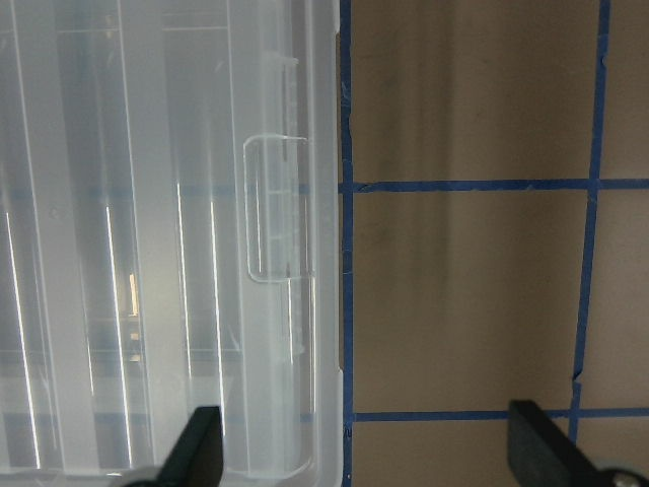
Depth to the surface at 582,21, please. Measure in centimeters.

42.8

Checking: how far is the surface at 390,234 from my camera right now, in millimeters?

463

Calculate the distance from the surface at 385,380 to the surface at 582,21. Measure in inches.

15.4

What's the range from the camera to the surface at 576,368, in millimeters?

486

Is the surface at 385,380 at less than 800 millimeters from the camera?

Yes.

